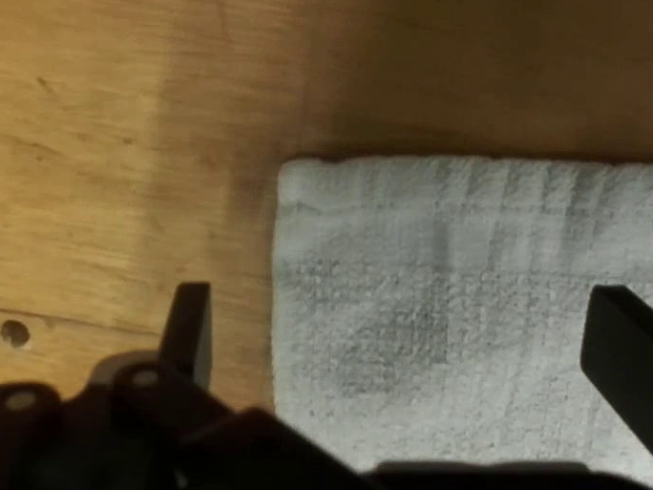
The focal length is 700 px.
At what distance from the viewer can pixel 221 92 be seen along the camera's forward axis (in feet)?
0.618

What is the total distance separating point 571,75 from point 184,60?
102 mm

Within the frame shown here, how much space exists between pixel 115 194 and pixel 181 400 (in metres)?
0.106

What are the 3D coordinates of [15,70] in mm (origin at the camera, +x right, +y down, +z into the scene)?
(-86, -48, 186)

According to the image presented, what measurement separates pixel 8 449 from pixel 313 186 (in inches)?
4.59

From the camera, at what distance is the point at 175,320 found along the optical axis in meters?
0.136

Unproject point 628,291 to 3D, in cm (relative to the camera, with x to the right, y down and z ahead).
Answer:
(6.4, 1.0, 15.6)

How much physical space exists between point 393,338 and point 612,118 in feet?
0.283

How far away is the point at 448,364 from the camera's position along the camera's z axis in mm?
217

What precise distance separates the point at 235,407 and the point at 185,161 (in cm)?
8.2

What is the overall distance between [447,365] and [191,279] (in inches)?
3.20

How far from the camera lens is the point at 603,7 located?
18.1cm

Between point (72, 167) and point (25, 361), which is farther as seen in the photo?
point (25, 361)

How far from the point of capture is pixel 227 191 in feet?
0.654

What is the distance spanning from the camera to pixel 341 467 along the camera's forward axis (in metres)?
0.090

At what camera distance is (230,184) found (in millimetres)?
198

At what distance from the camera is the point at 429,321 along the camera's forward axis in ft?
0.698

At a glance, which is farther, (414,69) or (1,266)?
(1,266)

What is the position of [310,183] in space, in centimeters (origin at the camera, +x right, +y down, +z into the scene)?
(-0.5, -1.7, 19.4)

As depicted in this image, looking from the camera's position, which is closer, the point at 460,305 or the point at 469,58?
the point at 469,58

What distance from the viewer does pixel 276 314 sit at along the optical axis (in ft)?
0.690
